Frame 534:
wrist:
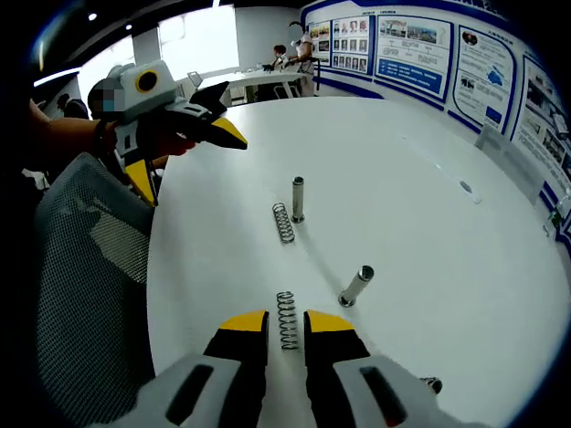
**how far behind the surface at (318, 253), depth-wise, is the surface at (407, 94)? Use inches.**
Something like 60 in.

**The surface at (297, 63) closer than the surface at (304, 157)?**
no

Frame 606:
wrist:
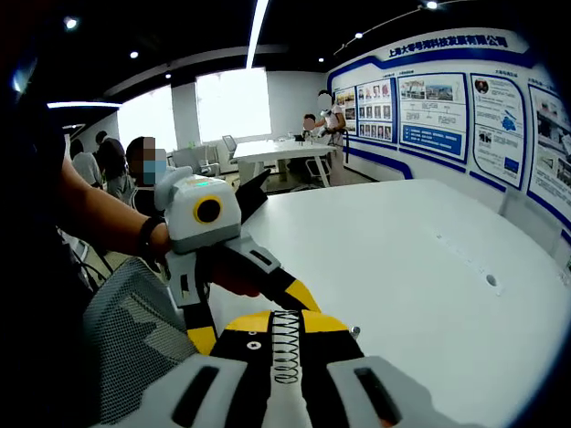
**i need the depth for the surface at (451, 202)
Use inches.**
About 24 in from the camera.

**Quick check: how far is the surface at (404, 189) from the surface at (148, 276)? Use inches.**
Somewhere around 37 in.

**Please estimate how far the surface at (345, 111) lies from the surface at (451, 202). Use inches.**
~151 in

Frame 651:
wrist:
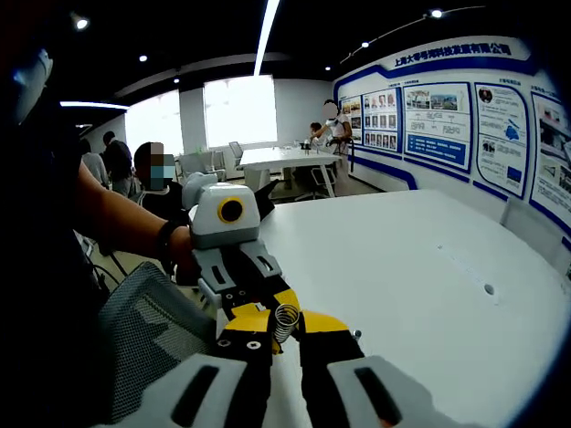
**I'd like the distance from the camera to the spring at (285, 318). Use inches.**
I'd say 4 in.

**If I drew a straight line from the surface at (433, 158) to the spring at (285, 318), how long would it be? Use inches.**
Somewhere around 108 in.

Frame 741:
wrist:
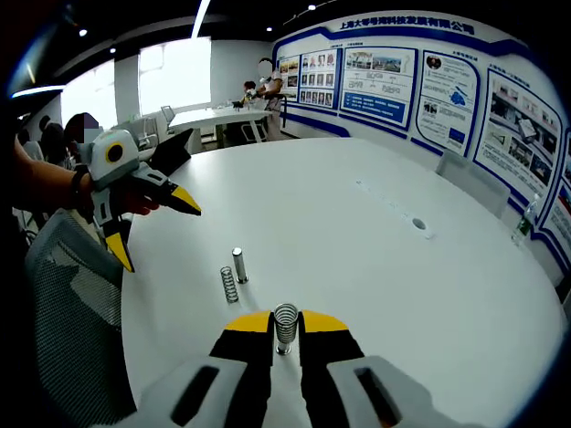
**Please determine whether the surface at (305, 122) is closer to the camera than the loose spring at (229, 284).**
no

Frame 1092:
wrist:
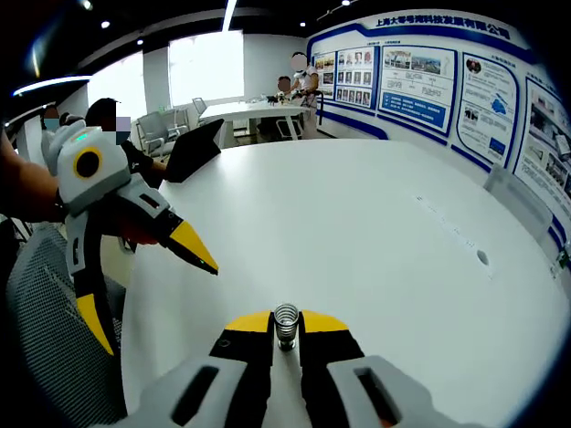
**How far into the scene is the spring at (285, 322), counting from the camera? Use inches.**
I'd say 4 in.

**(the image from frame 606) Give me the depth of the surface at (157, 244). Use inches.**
It's about 8 in away.

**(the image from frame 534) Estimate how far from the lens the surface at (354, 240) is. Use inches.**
Depth: 8 in.

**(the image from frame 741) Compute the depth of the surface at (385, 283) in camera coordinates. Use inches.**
The depth is 10 in.

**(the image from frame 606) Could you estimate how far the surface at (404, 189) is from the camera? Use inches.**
30 in from the camera.

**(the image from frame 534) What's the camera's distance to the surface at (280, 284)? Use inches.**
About 7 in from the camera.

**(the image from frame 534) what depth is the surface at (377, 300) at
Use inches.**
Its depth is about 6 in.

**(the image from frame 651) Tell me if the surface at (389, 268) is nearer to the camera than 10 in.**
no

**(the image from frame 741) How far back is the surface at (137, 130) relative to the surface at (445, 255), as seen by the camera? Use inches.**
Something like 85 in.

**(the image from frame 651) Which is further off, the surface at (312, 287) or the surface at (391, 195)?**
The surface at (391, 195) sits farther back.

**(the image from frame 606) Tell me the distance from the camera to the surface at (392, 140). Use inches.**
Roughly 101 in from the viewpoint.

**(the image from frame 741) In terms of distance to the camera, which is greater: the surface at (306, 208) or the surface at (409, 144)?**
The more distant is the surface at (409, 144).

